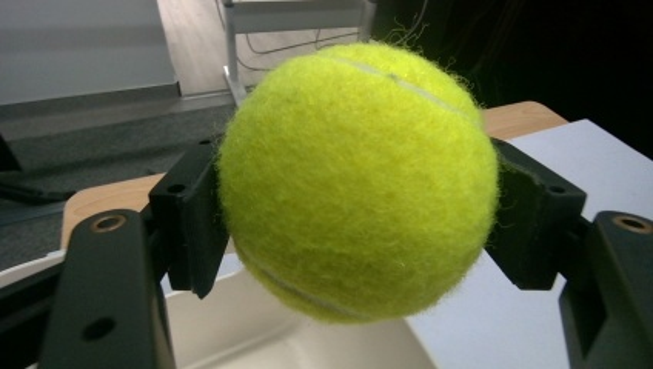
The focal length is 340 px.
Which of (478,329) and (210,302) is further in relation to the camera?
(478,329)

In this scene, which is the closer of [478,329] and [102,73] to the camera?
[478,329]

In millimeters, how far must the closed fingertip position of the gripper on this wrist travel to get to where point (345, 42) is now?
2446

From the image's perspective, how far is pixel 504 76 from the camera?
1.499 metres

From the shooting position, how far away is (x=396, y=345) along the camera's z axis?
0.157 metres

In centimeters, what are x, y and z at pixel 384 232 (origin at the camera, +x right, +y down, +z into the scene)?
(1.2, 1.0, 6.7)

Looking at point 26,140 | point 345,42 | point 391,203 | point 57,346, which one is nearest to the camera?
point 57,346

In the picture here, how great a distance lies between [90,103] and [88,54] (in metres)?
0.244

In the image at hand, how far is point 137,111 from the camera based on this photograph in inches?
60.25

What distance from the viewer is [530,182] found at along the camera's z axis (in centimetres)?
8.1

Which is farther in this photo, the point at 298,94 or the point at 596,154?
the point at 596,154

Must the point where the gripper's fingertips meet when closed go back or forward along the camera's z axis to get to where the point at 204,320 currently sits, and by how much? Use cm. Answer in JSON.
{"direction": "forward", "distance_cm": 12.2}

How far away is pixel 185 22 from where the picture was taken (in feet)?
7.406

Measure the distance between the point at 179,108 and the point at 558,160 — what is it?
1.549 m

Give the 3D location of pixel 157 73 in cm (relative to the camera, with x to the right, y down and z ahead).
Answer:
(-75.1, -49.9, 148.2)

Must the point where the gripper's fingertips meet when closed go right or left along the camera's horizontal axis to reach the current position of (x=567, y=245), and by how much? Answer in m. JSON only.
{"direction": "right", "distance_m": 0.052}

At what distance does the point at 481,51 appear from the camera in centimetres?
151.2

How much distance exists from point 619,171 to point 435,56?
1.467 meters

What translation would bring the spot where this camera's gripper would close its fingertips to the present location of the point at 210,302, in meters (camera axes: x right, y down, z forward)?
(-0.082, 0.083, 0.115)

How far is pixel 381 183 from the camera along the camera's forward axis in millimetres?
66

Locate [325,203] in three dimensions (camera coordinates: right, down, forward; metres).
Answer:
(0.000, 0.004, 0.068)

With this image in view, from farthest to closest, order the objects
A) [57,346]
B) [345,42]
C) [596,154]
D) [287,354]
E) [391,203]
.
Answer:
[345,42] → [596,154] → [287,354] → [391,203] → [57,346]

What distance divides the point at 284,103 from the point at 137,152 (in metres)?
1.489

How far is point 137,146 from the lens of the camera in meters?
1.373

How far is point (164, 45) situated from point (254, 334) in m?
1.492

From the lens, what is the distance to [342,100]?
2.67 inches
